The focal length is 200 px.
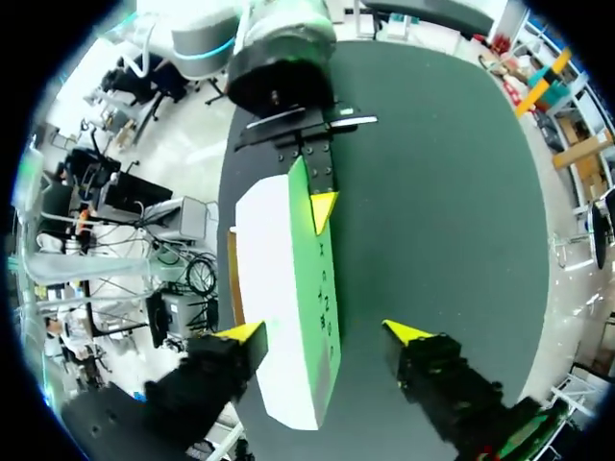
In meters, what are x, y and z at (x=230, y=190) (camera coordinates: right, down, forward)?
(-0.165, -0.101, 0.327)

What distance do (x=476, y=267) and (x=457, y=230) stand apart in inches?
2.76

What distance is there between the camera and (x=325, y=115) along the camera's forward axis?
0.145 meters

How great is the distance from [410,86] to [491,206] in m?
0.288

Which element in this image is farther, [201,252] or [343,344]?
[201,252]

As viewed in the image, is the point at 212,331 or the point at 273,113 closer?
the point at 273,113

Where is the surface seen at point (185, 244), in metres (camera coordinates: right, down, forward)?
(-0.803, -0.013, 0.998)

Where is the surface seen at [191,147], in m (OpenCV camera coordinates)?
(-1.090, -0.833, 1.280)

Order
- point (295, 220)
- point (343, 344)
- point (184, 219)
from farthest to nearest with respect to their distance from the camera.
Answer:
1. point (184, 219)
2. point (343, 344)
3. point (295, 220)

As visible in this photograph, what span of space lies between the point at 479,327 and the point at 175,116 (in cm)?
268.8

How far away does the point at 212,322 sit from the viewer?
1.009 m

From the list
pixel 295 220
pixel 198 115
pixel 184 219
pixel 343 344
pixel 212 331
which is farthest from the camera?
pixel 198 115

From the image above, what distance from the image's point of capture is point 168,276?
37.26 inches

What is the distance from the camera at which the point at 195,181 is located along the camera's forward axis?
4.021 ft

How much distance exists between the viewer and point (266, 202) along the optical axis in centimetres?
12.2

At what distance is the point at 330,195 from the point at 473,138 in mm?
352

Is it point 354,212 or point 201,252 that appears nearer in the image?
point 354,212

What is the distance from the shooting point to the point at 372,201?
290mm

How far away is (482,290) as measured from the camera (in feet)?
0.829

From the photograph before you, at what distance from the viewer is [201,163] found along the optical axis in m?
1.233

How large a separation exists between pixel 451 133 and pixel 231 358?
1.419 feet

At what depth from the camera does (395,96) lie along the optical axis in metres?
0.294

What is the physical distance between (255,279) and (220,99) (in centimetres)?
199.1
